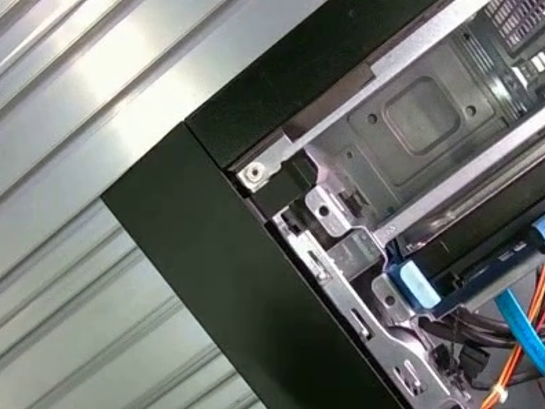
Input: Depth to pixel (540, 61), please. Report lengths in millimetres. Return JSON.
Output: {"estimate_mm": 265}
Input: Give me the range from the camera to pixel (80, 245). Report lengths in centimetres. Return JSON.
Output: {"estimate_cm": 36.8}
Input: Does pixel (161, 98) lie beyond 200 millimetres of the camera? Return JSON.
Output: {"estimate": true}
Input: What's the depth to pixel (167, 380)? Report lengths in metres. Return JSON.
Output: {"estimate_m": 0.362}
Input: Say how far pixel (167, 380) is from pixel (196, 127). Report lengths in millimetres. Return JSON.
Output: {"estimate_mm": 245}
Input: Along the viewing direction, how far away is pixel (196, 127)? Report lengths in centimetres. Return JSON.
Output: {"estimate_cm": 16.6}
